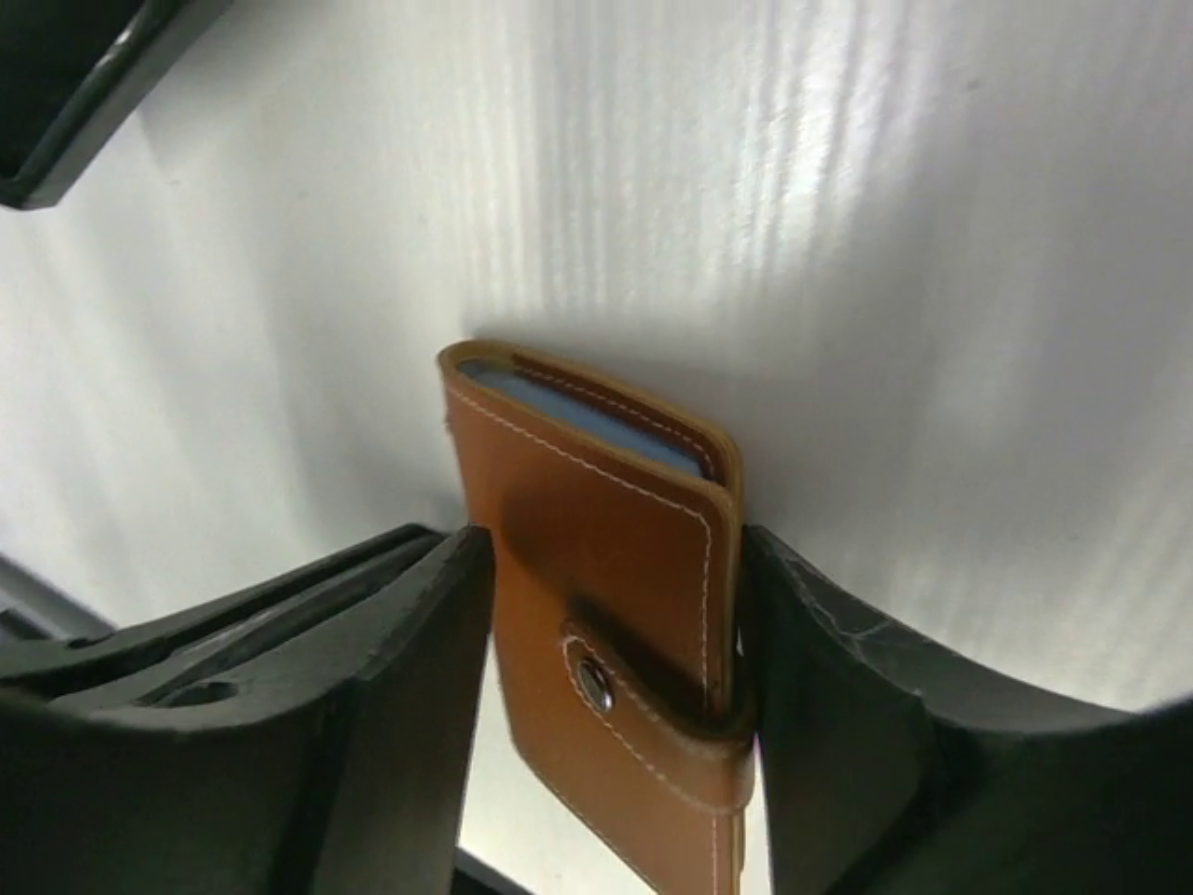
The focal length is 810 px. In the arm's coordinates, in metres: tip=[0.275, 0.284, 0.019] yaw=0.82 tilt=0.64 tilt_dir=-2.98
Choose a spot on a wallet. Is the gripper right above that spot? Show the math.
Wallet: at (599, 476)
Where the gripper would land: (611, 541)
Error right in the image ~ 0.004 m
Error up in the image ~ 0.020 m
Image right, in the arm's axes = (cos(yaw), sin(yaw)) = (cos(0.82), sin(0.82)) = (0.682, 0.731)
Image up, in the arm's axes = (-sin(yaw), cos(yaw)) = (-0.731, 0.682)
Move = error right * image right + error up * image up = 0.004 * (0.682, 0.731) + 0.020 * (-0.731, 0.682) = (-0.012, 0.017) m
New position = tip + move = (0.275, 0.284) + (-0.012, 0.017) = (0.263, 0.301) m
Length of the move = sqrt((-0.012)**2 + 0.017**2) = 0.021 m
Lined up (within 0.02 m)? 0.021 >= 0.02, so no
